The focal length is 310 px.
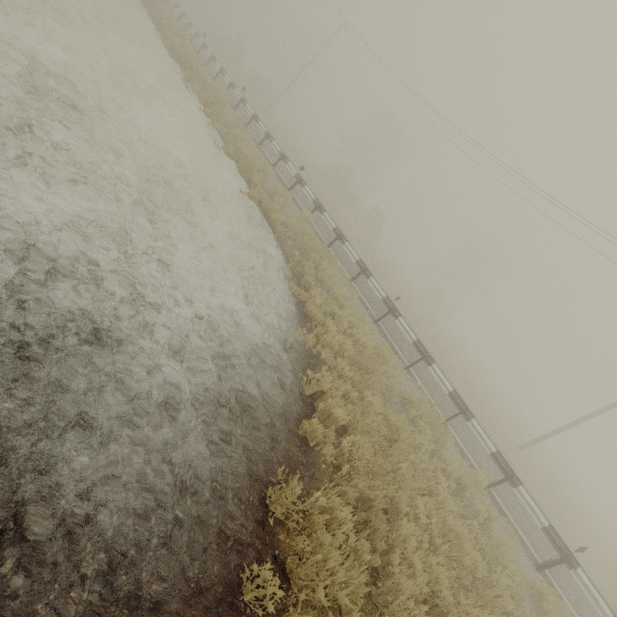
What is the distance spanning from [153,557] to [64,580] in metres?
0.59

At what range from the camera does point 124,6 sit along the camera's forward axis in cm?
1633

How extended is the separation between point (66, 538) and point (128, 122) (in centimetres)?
872

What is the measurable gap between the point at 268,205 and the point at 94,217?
649 centimetres

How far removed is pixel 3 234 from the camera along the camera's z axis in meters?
3.22

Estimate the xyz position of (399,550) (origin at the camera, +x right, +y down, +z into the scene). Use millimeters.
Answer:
(1195, 3181, 4047)

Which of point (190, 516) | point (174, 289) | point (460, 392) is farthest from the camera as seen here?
point (460, 392)

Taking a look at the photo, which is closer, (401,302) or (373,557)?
(373,557)

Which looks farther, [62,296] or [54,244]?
[54,244]

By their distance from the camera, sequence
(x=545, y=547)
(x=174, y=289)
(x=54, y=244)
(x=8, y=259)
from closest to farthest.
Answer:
(x=8, y=259) → (x=54, y=244) → (x=174, y=289) → (x=545, y=547)

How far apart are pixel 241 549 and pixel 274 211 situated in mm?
9341

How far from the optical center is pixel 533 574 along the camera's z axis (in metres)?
7.80

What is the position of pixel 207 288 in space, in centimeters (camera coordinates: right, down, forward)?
(-176, -35, 539)

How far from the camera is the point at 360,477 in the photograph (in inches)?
178

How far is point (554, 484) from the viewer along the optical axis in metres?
21.1

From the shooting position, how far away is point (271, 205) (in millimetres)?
10336

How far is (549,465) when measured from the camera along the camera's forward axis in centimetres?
2636

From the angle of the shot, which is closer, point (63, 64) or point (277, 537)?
point (277, 537)

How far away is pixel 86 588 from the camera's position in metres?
2.02

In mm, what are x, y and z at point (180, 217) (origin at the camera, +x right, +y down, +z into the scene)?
(-2651, -1891, 6402)

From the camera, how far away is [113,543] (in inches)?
89.5

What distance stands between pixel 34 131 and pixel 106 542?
5686 mm
